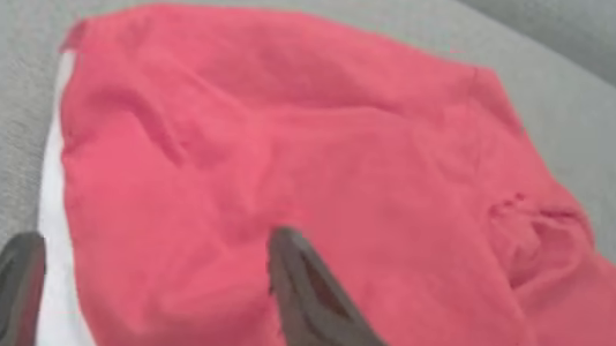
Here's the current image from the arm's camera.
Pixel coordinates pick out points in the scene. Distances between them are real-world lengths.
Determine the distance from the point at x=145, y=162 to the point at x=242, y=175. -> 3 centimeters.
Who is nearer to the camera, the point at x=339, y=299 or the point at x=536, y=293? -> The point at x=339, y=299.
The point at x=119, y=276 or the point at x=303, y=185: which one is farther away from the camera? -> The point at x=303, y=185.
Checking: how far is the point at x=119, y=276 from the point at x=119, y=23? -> 8 centimeters.
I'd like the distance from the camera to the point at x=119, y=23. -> 18 centimeters.
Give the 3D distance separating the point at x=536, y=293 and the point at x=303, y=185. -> 7 centimeters.
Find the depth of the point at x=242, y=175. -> 18 centimeters.
